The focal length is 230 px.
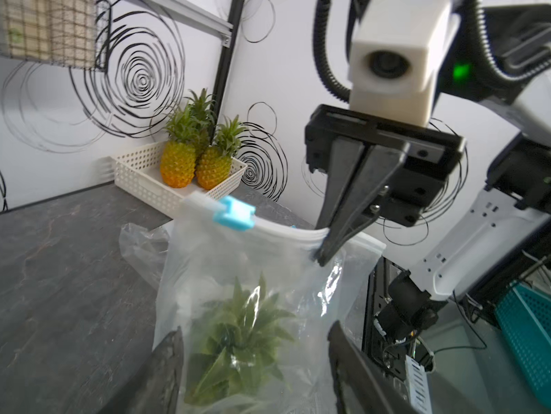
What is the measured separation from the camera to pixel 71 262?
37.8cm

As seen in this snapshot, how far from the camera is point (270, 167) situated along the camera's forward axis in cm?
88.1

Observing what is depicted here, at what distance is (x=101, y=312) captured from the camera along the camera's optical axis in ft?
1.108

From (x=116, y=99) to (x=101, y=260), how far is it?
0.373m

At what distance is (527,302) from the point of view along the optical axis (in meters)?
0.714

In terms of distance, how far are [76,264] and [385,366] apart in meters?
0.607

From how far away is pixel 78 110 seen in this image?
1.549ft

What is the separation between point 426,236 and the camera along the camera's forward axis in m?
0.757

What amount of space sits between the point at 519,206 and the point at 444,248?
113 millimetres

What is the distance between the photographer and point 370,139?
163mm

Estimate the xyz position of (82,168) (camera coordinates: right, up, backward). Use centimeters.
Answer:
(-48.3, 9.1, -53.3)

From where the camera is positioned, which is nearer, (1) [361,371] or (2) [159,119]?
(1) [361,371]

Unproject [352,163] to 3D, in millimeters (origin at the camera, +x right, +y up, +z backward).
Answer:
(50, 28, -161)

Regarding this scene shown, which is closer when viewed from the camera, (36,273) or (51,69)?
(36,273)

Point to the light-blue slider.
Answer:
[234,214]

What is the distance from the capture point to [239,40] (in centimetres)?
78.3

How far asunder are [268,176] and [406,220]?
726 mm

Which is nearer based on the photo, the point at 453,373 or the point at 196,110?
the point at 453,373
